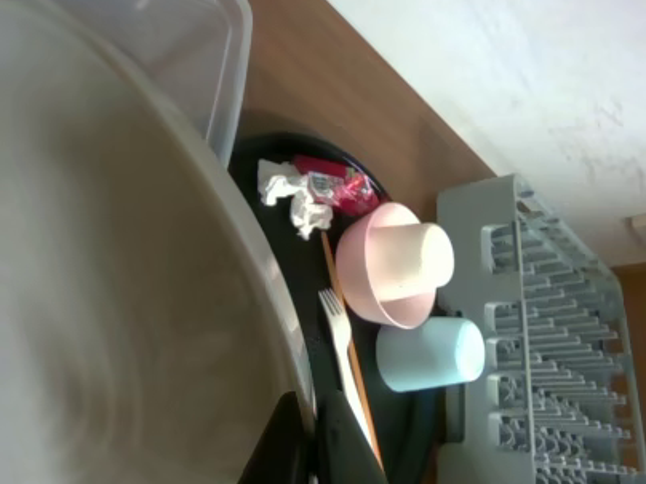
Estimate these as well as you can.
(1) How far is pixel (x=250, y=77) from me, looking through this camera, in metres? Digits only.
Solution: 0.46
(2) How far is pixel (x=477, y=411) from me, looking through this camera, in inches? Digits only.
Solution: 22
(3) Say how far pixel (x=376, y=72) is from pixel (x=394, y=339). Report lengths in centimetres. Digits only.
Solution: 32
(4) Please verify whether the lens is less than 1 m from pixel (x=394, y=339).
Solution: yes
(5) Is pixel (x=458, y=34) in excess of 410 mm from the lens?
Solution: yes
